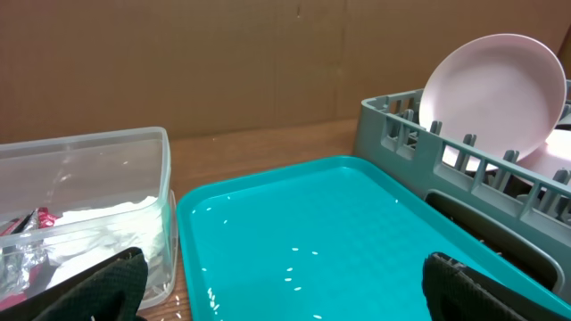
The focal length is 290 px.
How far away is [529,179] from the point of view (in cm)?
28.0

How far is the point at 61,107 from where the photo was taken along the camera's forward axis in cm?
50.2

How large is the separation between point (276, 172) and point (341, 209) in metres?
0.115

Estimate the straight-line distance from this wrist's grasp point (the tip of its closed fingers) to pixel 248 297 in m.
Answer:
0.203

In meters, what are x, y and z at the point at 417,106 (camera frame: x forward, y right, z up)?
(0.537, 0.244, 0.102)

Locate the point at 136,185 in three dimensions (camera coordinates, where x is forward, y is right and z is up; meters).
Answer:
(0.386, -0.200, -0.033)

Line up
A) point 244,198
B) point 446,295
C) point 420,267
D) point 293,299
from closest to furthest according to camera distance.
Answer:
point 446,295 < point 293,299 < point 420,267 < point 244,198

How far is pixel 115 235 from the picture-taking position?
0.823 feet

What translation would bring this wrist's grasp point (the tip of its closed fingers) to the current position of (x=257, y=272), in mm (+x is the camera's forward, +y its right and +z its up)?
(201, -29, -80)

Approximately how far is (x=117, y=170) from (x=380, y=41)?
0.555 meters

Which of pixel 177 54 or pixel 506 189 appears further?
pixel 177 54

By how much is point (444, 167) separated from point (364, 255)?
0.157 m

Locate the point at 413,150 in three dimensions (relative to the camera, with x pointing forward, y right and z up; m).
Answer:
(0.401, 0.176, 0.015)

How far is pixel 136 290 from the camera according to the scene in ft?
0.294

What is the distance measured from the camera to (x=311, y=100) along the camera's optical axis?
2.080 ft

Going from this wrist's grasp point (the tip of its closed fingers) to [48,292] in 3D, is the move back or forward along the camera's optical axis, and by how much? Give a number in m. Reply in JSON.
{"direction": "back", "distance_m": 0.032}

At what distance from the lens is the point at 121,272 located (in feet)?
0.267

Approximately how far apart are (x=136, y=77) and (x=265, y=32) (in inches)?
9.74

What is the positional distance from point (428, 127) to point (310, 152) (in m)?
0.201

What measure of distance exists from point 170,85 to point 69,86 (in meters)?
0.164

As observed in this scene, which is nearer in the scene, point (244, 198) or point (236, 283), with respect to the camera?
point (236, 283)

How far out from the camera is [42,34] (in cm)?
44.7

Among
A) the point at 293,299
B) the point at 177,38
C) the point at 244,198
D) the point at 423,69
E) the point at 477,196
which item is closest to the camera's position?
the point at 293,299

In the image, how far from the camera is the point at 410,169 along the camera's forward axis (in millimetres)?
404

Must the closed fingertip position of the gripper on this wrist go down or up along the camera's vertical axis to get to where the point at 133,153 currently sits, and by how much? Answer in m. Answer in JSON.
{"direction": "up", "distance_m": 0.043}

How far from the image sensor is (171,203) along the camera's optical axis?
368 millimetres
